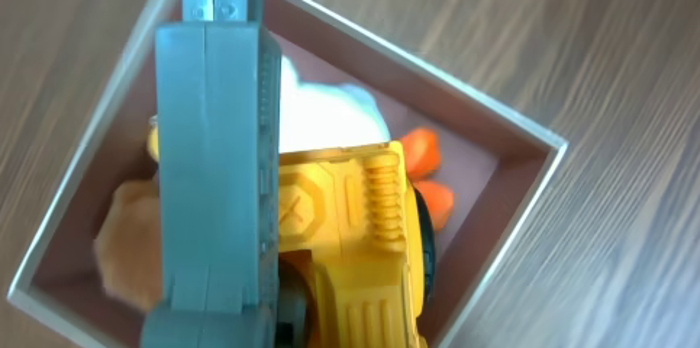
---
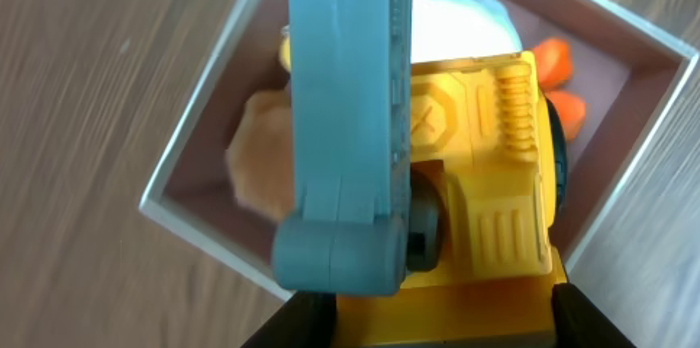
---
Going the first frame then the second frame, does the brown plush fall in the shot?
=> no
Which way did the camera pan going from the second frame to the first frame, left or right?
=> right
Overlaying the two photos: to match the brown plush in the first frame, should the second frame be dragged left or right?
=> left
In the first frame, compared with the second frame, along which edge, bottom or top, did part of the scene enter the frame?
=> top
